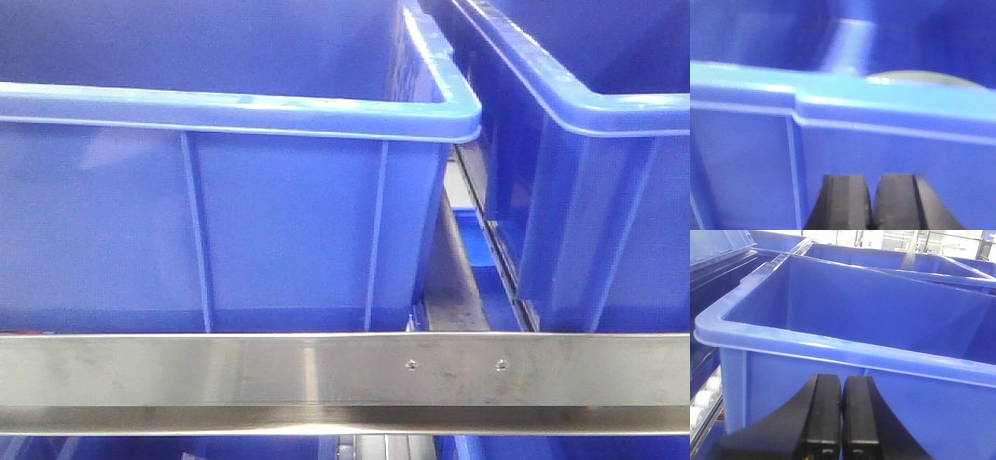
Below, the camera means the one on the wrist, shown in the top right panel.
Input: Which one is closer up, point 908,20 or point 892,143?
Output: point 892,143
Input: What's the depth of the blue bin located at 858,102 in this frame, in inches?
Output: 6.6 in
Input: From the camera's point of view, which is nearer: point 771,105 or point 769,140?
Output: point 771,105
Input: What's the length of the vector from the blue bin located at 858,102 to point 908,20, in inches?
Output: 18.1 in
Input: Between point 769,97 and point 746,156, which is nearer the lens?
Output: point 769,97
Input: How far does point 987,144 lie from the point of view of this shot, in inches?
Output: 6.5 in
